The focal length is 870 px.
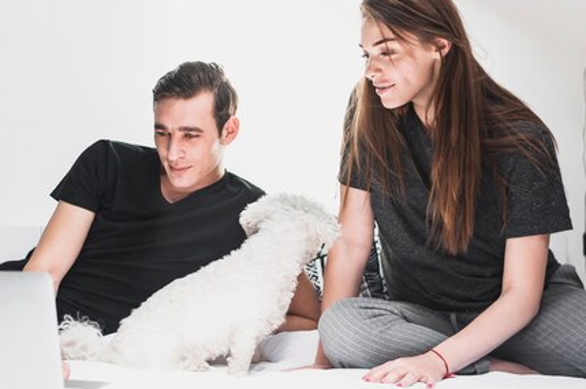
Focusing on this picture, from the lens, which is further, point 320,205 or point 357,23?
point 357,23

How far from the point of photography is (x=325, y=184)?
270 cm

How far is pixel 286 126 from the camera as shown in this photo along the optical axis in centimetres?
268

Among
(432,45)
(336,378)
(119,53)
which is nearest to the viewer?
(336,378)

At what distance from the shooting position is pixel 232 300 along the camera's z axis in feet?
5.08

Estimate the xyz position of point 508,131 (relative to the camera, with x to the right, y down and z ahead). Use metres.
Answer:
(0.41, -0.12, 1.69)

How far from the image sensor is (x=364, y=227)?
1.82m

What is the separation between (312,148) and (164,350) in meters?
1.30

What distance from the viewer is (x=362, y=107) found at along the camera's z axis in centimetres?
181

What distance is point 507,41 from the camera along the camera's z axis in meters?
2.81

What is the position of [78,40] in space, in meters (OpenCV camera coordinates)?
(-0.65, -0.46, 2.59)

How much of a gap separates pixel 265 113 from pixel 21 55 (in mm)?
756

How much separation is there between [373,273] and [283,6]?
988 mm

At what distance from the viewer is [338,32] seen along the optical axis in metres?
2.71

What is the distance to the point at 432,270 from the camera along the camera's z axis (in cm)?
177

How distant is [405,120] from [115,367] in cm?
77

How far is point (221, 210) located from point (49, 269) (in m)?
0.39

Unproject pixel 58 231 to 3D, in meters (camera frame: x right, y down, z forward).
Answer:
(-0.50, 0.08, 1.83)

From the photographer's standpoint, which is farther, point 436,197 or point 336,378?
point 436,197

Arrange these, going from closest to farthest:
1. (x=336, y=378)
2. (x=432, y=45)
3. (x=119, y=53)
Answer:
(x=336, y=378) < (x=432, y=45) < (x=119, y=53)

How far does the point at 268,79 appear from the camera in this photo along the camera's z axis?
2678 mm

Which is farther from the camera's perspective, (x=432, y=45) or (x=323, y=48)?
(x=323, y=48)

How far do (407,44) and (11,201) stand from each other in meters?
1.41
